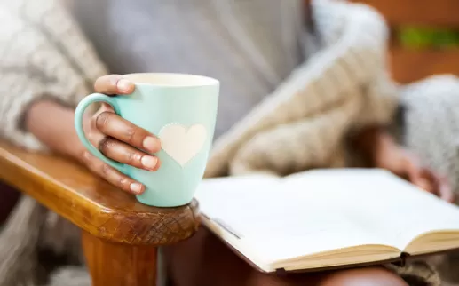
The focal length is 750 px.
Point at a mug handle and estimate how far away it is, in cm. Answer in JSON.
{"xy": [82, 132], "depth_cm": 62.7}
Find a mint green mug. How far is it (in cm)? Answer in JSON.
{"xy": [172, 127], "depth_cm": 59.8}
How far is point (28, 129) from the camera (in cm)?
77.6
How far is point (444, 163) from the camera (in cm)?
91.4
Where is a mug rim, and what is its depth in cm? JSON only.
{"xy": [171, 80], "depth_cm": 66.9}
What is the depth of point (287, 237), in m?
0.650
